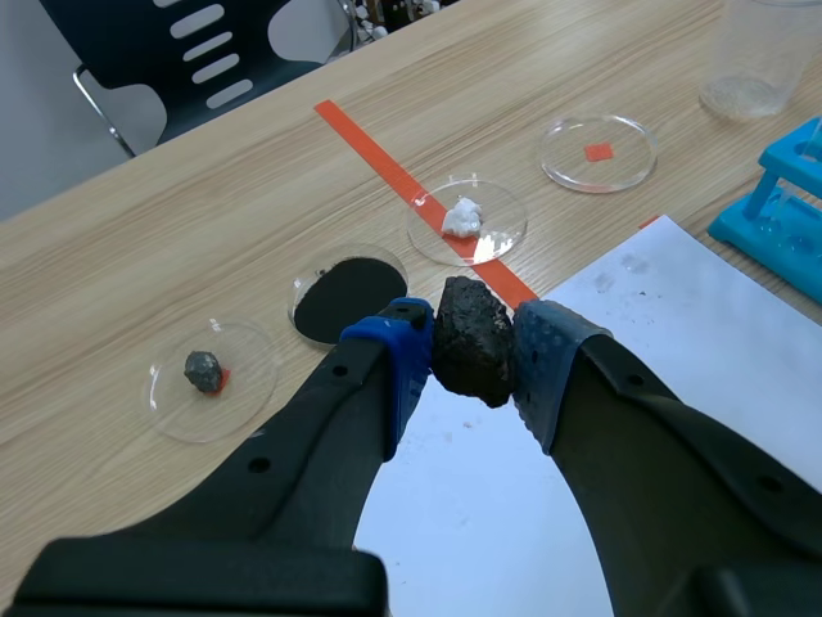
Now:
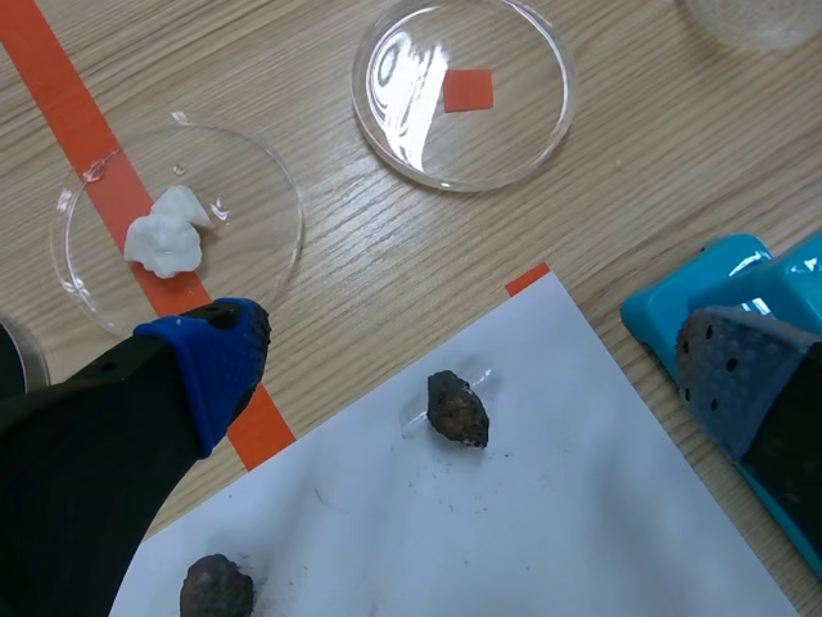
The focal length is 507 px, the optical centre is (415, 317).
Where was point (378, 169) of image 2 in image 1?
[558, 188]
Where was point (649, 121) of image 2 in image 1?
[700, 153]
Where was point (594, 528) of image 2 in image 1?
[720, 326]
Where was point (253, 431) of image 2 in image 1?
[517, 296]
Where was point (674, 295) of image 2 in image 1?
[734, 211]
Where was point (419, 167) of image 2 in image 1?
[580, 184]
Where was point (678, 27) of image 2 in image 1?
[706, 116]
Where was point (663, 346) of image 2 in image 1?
[740, 238]
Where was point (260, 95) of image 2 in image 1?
[493, 167]
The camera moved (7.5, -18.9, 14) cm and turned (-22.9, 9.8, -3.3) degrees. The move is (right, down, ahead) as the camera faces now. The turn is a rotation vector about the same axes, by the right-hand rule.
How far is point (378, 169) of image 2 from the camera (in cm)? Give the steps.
In image 1: (558, 188)
Lens distortion: small
Corrected for the turn = (558, 188) rotated by (22.9, -9.8, 3.3) degrees = (501, -48)
Disparity in y = -48 - 169 = -217 px
Pixels from centre = -48 - 317 = -365 px
Depth = (focal length * move down - pixels from centre * move ahead) / disparity = (507 * (-18.9) - (-365) * 14) / (-217) = (-9582.3 - (-5110)) / (-217) = -4472.3 / (-217) = 20.6 cm
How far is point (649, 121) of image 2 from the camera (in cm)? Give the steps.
In image 1: (700, 153)
Lens distortion: small
Corrected for the turn = (700, 153) rotated by (22.9, -9.8, 3.3) degrees = (661, -72)
Disparity in y = -72 - 121 = -193 px
Pixels from centre = -72 - 317 = -389 px
Depth = (focal length * move down - pixels from centre * move ahead) / disparity = (507 * (-18.9) - (-389) * 14) / (-193) = (-9582.3 - (-5446)) / (-193) = -4136.3 / (-193) = 21.4 cm
